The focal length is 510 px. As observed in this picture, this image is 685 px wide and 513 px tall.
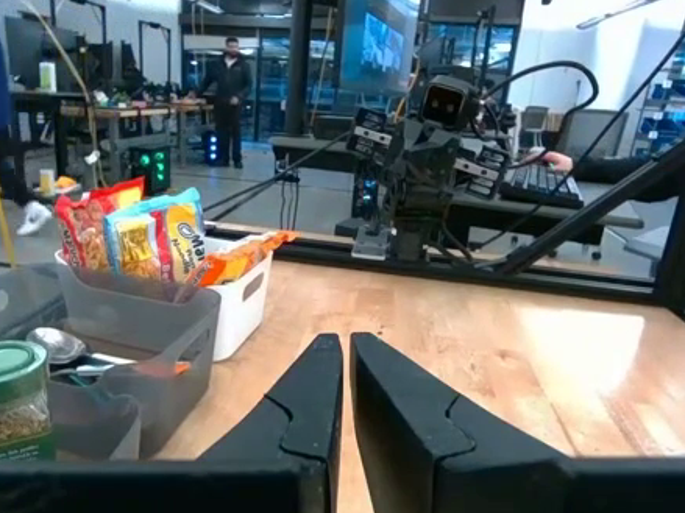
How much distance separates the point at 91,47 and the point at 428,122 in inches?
188.56

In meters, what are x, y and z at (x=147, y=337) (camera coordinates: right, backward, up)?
(-0.182, -0.453, -0.075)

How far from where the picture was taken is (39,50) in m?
3.974

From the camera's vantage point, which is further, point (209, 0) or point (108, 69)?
point (209, 0)

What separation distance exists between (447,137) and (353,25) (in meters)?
0.652

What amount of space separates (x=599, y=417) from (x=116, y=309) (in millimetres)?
440

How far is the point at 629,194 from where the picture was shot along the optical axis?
27.66 inches

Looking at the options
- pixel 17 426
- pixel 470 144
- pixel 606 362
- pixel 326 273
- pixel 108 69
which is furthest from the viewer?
pixel 108 69

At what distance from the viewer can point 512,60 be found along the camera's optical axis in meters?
4.832

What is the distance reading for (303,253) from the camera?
0.777 m

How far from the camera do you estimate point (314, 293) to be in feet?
2.154

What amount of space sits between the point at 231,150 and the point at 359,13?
4.231 meters

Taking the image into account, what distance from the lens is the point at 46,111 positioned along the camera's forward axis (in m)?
4.113

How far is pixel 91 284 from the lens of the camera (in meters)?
0.458

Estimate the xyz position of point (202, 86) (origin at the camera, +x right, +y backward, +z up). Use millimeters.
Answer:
(-1435, -5029, 1731)

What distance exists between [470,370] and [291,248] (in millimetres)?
368

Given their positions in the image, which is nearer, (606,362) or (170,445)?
(170,445)

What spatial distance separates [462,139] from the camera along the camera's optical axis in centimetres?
61.5

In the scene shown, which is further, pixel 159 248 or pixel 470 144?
pixel 470 144

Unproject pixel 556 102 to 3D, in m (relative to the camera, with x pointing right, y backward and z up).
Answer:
(1.962, -4.886, 1.431)

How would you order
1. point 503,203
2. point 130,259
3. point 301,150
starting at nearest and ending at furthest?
point 130,259 → point 503,203 → point 301,150

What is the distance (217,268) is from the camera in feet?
1.439

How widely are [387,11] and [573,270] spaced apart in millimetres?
835
